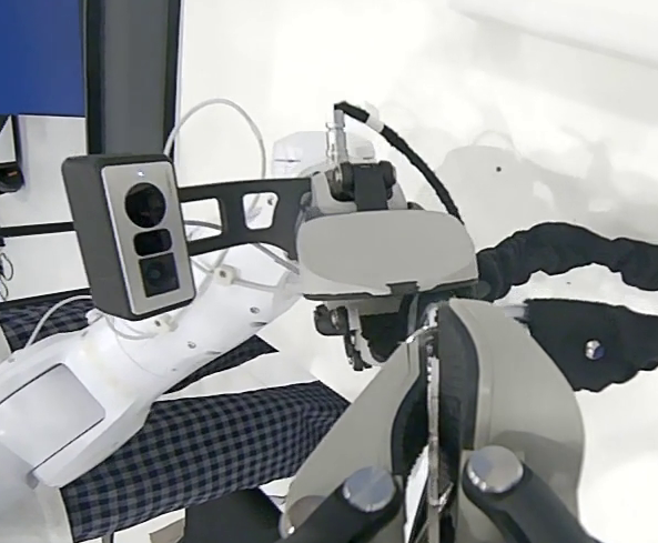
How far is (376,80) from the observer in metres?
0.503

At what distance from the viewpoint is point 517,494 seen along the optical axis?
0.241 feet

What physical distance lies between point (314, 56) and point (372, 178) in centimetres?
38.9

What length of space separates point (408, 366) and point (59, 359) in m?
0.418

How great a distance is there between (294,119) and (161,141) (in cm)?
68.0

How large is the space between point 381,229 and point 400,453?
3.97 inches

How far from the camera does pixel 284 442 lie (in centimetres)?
100.7

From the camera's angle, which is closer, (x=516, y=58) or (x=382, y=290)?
(x=382, y=290)

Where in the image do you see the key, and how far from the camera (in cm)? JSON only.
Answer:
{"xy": [433, 441], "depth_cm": 11.1}

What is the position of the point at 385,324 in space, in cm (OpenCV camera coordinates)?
(2.0, 2.0, 20.3)

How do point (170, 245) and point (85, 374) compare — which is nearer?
point (170, 245)

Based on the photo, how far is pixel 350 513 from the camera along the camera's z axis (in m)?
0.074

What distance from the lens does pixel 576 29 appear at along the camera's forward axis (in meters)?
0.322

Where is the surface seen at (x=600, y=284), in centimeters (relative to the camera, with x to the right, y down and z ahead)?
(19.9, 0.7, 36.7)

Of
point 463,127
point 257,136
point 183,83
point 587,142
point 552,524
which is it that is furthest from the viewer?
point 183,83

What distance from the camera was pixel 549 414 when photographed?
94mm

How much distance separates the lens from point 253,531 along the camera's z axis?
114.0cm

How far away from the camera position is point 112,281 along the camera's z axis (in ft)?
0.803
